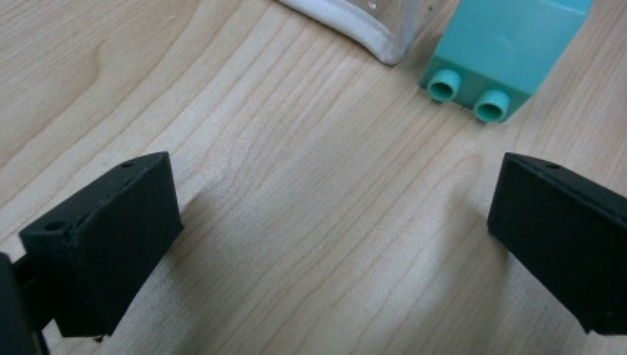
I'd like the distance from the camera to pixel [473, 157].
10.4 cm.
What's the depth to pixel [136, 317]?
8.5 cm.
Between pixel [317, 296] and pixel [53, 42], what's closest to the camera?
Pixel [317, 296].
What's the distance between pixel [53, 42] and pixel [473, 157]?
15.6 cm.
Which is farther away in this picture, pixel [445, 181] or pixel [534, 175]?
Pixel [445, 181].
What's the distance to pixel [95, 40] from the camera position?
11.9 cm.
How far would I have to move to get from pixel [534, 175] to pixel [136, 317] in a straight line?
10.3 cm.
